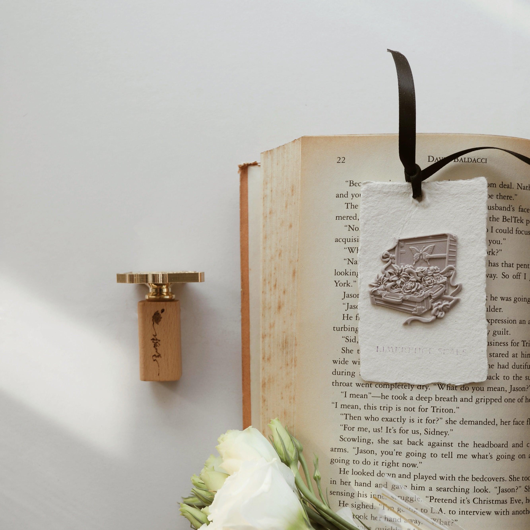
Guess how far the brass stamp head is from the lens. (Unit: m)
I'd estimate 0.267 meters.
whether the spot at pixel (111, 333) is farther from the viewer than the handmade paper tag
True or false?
true
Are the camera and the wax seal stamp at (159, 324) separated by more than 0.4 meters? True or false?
false
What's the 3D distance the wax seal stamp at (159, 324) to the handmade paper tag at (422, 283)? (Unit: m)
The distance is about 0.126 meters.
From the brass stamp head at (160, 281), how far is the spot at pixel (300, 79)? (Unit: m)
It's about 0.126 meters.
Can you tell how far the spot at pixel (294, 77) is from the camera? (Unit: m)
Its depth is about 0.294 meters.
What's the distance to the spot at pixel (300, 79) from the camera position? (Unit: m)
It's roughly 0.294 meters from the lens.
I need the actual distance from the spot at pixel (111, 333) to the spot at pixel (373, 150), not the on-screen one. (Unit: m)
Around 0.160 meters.
